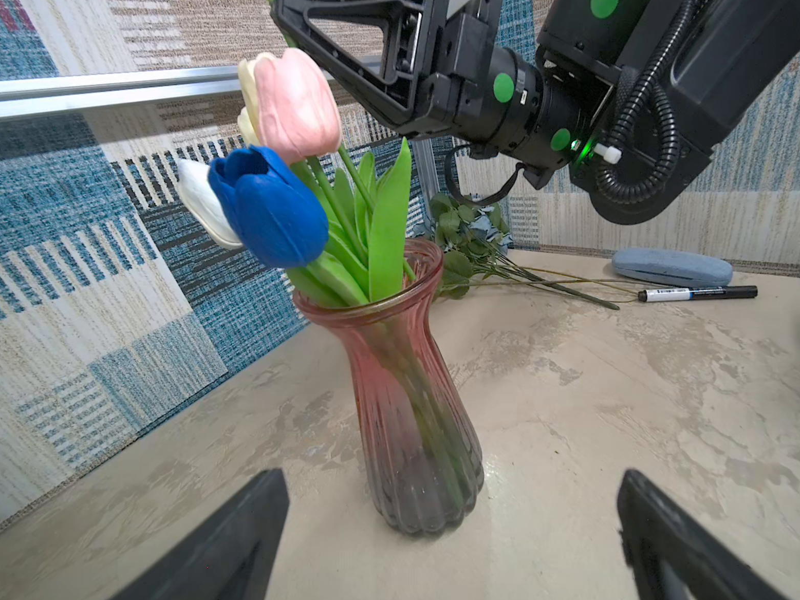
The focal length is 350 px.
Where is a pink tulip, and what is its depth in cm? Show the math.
Pixel: (298, 129)
Endpoints: (258, 117), (331, 92)
Span in pixels = sqrt((331 - 258)^2 + (117 - 92)^2) = 77 px
Actual span: about 3.5 cm
Distance from the camera = focal length * actual span / span in pixels = 350 * 3.5 / 77 = 15.9 cm
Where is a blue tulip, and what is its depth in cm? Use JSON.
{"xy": [298, 231], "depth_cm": 15.5}
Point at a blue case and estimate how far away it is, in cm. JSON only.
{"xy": [678, 268], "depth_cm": 51.7}
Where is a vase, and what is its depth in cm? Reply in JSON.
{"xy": [421, 448], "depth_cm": 25.5}
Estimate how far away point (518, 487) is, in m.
0.313
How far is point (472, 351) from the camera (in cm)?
49.0
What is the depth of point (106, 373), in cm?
45.9
